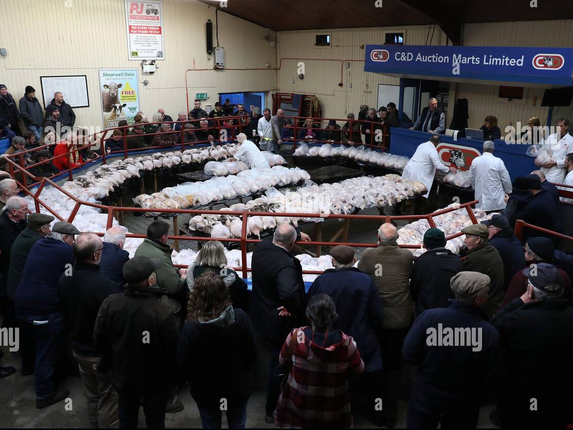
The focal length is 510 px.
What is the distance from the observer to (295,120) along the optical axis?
15268mm

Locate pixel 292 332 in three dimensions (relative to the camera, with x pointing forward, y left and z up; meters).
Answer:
(3.50, -0.04, -0.81)

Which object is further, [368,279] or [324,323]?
[368,279]

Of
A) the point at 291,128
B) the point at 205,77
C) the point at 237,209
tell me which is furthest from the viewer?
the point at 205,77

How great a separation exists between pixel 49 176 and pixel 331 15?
11.0 meters

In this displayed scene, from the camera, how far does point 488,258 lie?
463 centimetres

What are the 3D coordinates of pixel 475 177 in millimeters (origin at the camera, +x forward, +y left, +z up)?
(8968, -3380, 678)

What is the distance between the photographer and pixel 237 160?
40.7ft

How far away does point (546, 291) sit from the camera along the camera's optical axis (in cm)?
320

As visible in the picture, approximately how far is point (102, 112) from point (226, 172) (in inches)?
285

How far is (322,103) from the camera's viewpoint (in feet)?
64.0

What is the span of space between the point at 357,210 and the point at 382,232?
16.9 ft

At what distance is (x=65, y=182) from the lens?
10.9 metres

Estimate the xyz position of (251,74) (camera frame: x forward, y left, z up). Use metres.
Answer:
(20.57, 1.41, 5.66)

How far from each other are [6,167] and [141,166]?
12.4 feet

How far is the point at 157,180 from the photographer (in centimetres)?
1272

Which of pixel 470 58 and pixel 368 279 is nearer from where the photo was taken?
pixel 368 279

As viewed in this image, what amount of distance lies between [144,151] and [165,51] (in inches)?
231

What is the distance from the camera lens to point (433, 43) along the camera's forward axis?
15.1m

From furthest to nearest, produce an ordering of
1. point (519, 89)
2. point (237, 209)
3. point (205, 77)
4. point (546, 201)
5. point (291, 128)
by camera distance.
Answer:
point (205, 77) > point (291, 128) > point (519, 89) > point (237, 209) > point (546, 201)

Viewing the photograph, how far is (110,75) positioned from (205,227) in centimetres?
1116

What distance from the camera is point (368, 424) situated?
4605 mm

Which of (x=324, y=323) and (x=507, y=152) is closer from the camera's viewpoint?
(x=324, y=323)
